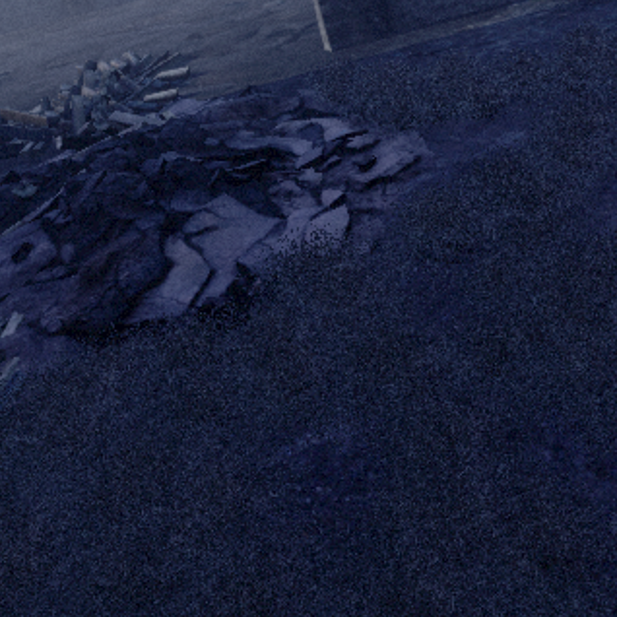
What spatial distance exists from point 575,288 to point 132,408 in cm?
373

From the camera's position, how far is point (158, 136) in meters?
9.46

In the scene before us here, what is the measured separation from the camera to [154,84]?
14.3 meters

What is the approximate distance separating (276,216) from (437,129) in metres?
2.79

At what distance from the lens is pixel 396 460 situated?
158 inches

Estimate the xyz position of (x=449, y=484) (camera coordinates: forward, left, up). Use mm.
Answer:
(3753, -880, -1068)

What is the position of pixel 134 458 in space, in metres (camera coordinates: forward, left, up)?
(4.33, 1.09, -0.97)

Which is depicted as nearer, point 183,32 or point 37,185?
point 37,185

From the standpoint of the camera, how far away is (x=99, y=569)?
402 cm

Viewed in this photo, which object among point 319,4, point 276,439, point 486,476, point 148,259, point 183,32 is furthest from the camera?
point 183,32

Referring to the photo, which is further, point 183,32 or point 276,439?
point 183,32

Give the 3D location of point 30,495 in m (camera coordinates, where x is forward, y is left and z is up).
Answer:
(4.79, 1.90, -1.30)

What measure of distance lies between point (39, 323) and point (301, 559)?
174 inches

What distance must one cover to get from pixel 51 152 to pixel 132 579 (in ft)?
34.7

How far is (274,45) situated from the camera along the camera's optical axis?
14.9 metres

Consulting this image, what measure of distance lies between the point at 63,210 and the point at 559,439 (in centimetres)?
671

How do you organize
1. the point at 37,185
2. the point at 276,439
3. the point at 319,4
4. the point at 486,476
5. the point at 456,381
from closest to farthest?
the point at 486,476 < the point at 456,381 < the point at 276,439 < the point at 37,185 < the point at 319,4

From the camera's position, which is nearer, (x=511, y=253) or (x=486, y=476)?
(x=486, y=476)

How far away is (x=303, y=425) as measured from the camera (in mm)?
4721

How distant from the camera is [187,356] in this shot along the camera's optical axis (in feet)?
18.9

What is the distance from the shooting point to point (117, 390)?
18.2 ft

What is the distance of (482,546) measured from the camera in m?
3.49

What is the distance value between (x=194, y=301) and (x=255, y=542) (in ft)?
10.3
